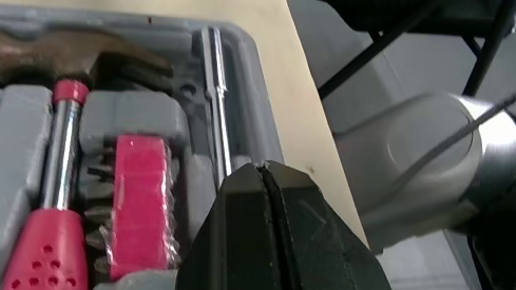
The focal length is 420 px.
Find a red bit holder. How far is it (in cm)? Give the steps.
Pixel: (140, 225)
Opposite edges: (114, 207), (168, 209)
Size in pixels = √((168 - 114)² + (209 - 207)²) = 54 px
Actual size ≈ 1.6 cm
Depth = focal length · actual size / size in pixels = 420 · 1.6 / 54 = 12.4 cm
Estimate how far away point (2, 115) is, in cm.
13.5
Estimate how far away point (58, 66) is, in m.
0.15
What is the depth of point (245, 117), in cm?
15.3
